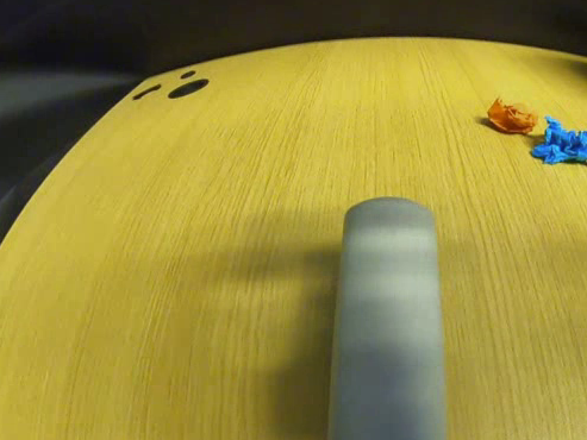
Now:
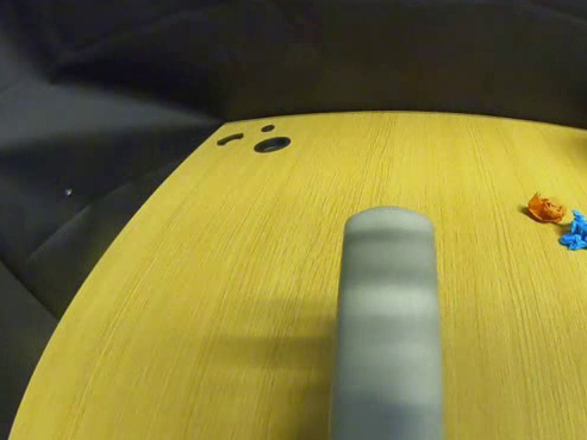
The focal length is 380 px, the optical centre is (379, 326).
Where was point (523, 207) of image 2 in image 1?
[481, 117]
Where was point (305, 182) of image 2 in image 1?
[216, 119]
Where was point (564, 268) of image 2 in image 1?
[541, 184]
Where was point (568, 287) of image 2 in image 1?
[547, 207]
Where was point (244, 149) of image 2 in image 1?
[159, 98]
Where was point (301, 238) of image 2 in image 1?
[202, 179]
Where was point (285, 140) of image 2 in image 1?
[202, 82]
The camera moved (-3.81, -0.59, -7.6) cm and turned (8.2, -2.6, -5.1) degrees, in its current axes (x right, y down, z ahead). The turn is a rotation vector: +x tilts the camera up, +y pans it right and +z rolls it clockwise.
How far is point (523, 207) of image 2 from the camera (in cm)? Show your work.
Same point in image 1: (481, 117)
Lens distortion: too large to triangulate
Estimated depth ≈ 36.0 cm
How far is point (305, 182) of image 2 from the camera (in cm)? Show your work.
Same point in image 1: (216, 119)
Lens distortion: too large to triangulate
Estimated depth ≈ 40.3 cm
